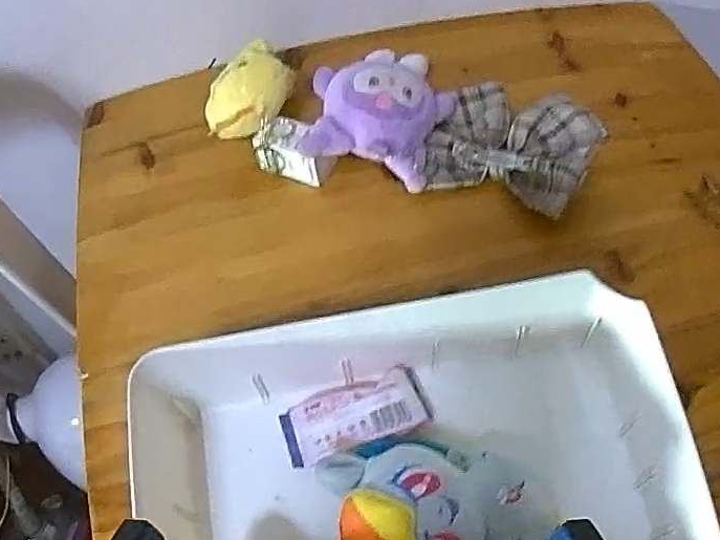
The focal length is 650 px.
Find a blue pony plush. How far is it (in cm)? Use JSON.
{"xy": [433, 518], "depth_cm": 34.1}
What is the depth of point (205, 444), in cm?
42.9
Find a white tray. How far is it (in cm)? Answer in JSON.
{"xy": [644, 337], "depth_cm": 35.6}
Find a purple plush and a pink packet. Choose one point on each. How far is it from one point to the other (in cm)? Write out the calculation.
Purple plush: pixel (375, 120), depth ~ 46.9 cm
Pink packet: pixel (356, 413), depth ~ 42.3 cm
Gap in the image plane ~ 21.9 cm
Depth gap = 46.9 - 42.3 = 4.6 cm
Straight-line distance = sqrt(gap in the image plane**2 + depth gap**2) = sqrt(21.9**2 + 4.6**2) = 22.4 cm
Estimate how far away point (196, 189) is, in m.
0.53
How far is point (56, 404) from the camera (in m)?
0.82
